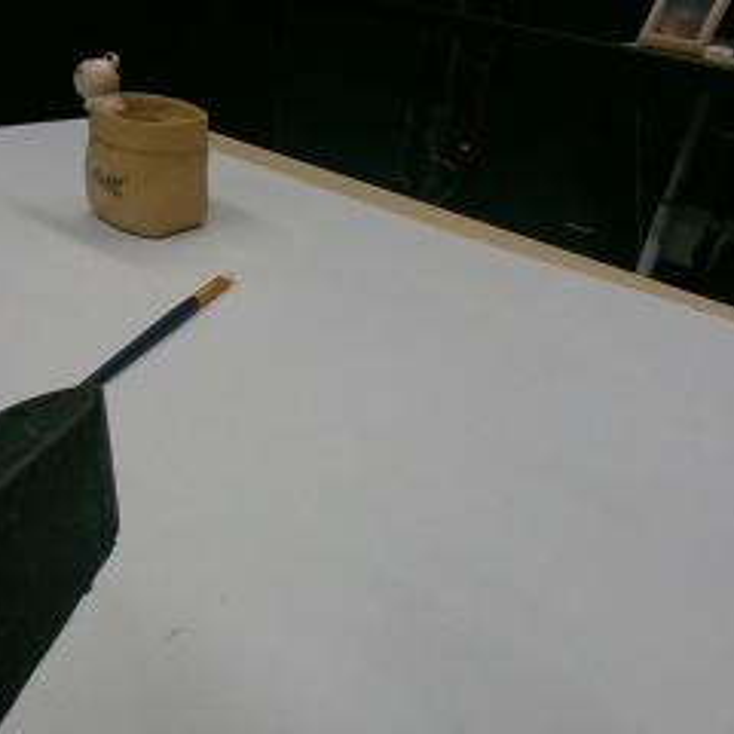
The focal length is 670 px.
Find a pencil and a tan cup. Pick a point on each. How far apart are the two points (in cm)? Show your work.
Pencil: at (218, 282), depth ≈ 38.7 cm
Tan cup: at (148, 145), depth ≈ 40.9 cm
Gap in the image plane ≈ 10.1 cm
Depth gap = 40.9 − 38.7 = 2.2 cm
Total distance = √(gap in the image plane² + depth gap²) = √(10.1² + 2.2²) = 10.3 cm
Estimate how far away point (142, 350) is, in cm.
32.5
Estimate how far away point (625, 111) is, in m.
1.741
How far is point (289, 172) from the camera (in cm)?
67.1
